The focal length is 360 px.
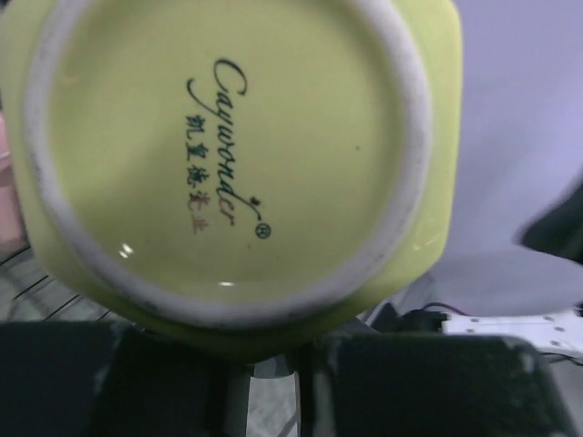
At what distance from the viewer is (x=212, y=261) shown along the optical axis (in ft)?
0.21

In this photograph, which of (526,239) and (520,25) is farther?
(520,25)

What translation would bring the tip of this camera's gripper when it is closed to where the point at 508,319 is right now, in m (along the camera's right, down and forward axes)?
(0.339, 0.132, 0.388)

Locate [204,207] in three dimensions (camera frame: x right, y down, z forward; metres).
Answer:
(-0.015, -0.002, 0.061)

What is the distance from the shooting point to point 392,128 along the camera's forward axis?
6.0cm

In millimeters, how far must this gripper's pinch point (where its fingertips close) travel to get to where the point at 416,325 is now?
511

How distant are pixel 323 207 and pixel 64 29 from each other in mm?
51

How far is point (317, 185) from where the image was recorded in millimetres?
61

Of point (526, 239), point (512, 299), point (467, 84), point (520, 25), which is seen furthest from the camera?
point (512, 299)

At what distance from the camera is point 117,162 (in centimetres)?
6.1

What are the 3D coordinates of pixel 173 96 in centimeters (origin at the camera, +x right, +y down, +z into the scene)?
(-2.0, -2.1, 5.9)

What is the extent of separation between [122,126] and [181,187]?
0.01m

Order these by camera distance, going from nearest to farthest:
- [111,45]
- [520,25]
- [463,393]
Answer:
1. [463,393]
2. [111,45]
3. [520,25]

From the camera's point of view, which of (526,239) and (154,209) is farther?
(526,239)

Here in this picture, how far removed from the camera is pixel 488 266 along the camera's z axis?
79.5 centimetres

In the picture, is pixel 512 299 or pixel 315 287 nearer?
pixel 315 287

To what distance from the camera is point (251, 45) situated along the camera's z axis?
0.191 ft

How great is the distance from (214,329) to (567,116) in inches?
29.94

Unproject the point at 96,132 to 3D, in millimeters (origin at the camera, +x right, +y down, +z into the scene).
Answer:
(-33, -15, 61)

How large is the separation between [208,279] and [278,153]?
25mm

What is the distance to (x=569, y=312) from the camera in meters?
0.51

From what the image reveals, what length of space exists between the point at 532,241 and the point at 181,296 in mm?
239

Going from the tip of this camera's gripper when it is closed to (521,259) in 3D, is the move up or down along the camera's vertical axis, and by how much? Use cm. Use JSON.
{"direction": "down", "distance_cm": 6.5}

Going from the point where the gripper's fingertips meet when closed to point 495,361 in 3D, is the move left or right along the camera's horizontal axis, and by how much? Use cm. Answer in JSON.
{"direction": "right", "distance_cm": 2.5}

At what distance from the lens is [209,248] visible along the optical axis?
63 millimetres

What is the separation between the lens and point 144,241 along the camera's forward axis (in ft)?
0.20

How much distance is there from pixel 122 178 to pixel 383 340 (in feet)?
0.16
